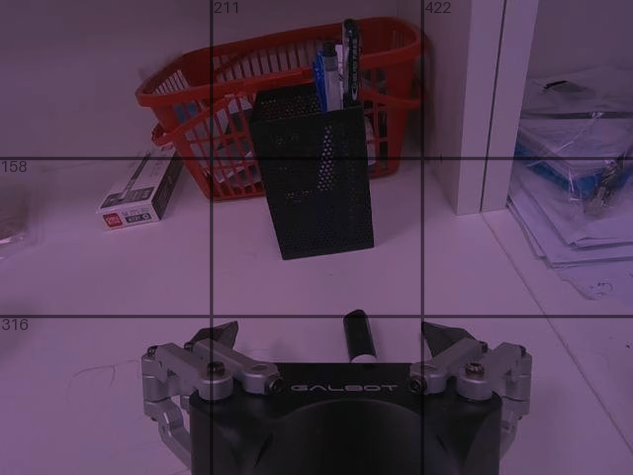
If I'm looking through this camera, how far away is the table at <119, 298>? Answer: 0.298 m
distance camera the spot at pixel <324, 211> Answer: 0.276 m
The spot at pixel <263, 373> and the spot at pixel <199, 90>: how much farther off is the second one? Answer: 0.179 m
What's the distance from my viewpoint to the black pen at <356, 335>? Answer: 0.217 m
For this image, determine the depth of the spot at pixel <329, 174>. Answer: 0.258 m
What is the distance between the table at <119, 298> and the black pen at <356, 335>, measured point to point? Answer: 0.192 m
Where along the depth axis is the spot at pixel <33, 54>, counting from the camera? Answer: 0.455 m
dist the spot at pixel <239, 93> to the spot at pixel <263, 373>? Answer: 0.239 m
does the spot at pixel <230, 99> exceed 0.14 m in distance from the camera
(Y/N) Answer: Y
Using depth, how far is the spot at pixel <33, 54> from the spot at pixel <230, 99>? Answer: 0.328 m
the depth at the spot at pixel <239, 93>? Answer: 0.297 m
